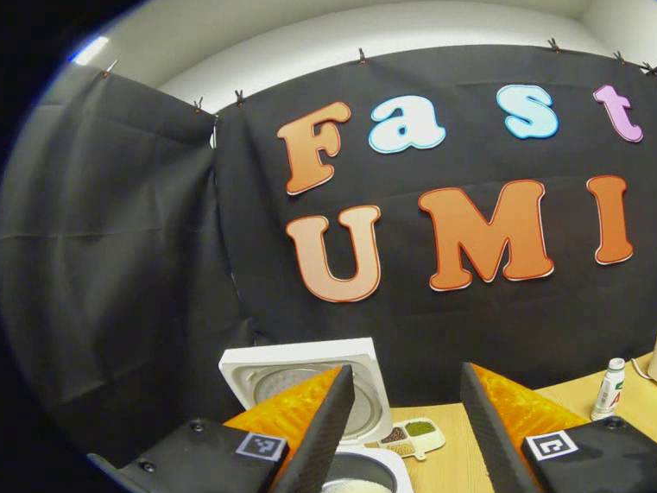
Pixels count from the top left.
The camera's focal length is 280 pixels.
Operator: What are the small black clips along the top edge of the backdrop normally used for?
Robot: They are normally used to hold sheets of material in place.
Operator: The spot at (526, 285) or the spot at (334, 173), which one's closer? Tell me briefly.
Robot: The spot at (526, 285) is closer to the camera.
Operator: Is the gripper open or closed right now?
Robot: Open
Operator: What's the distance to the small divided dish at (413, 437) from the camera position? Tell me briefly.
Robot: I'd say 48.0 centimetres.
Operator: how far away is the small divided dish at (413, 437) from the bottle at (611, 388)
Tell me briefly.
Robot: roughly 47.1 centimetres
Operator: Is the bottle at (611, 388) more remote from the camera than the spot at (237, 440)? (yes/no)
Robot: yes
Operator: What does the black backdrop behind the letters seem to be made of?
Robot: Fabric or cloth
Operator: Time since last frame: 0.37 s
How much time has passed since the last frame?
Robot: 0.37 s
